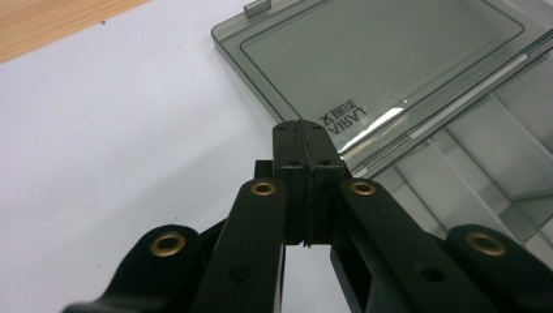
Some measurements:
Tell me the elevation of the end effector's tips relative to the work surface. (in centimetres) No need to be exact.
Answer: 7 centimeters
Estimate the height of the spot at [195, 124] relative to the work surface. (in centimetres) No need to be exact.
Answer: 0 centimeters
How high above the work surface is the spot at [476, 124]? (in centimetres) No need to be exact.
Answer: 2 centimeters
